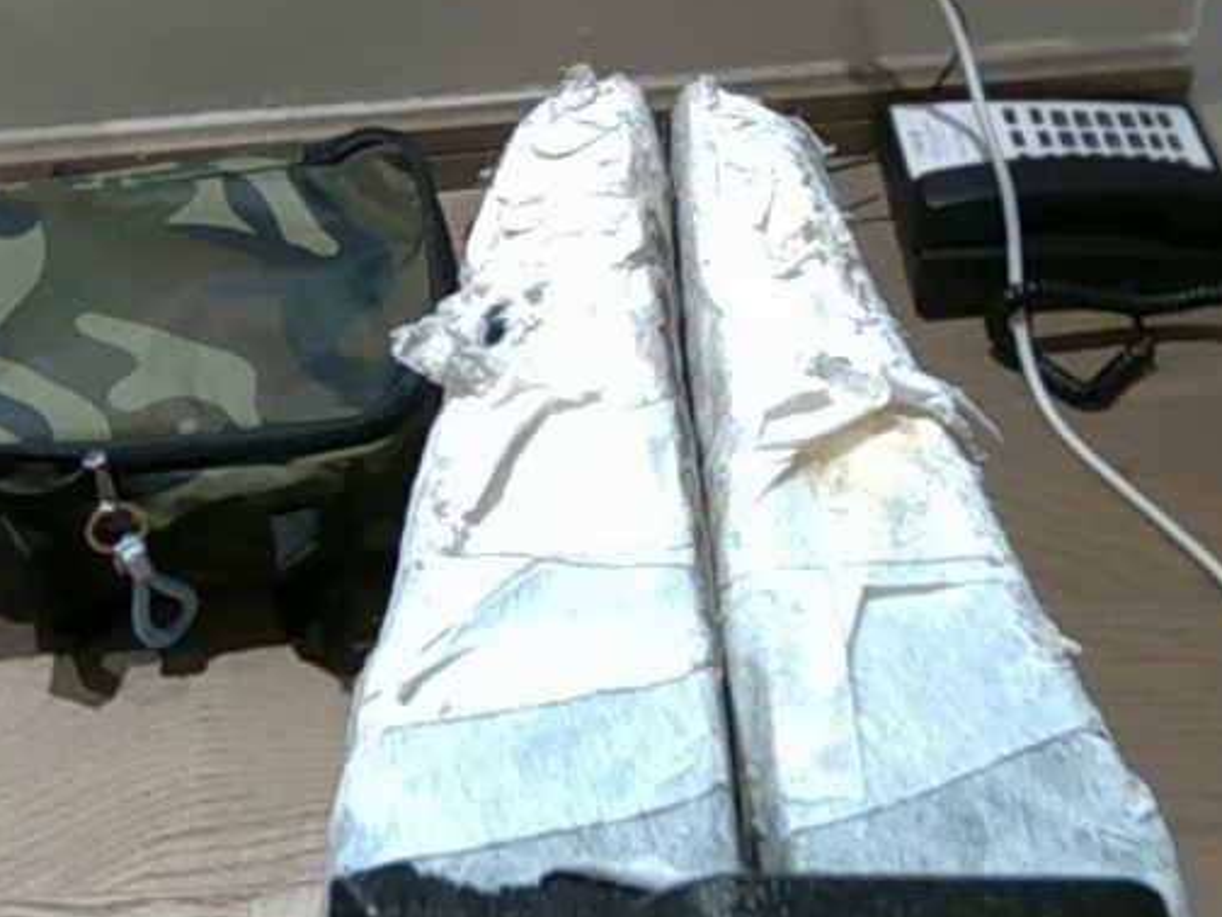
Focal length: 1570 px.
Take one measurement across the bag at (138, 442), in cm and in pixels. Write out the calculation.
True size ≈ 24.8 cm
Endpoints: (125, 618), (159, 165)
Apparent size = √((159 - 125)² + (618 - 165)²) = 454 px
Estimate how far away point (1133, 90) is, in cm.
104.9
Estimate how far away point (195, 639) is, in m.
0.86
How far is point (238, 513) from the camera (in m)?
0.78
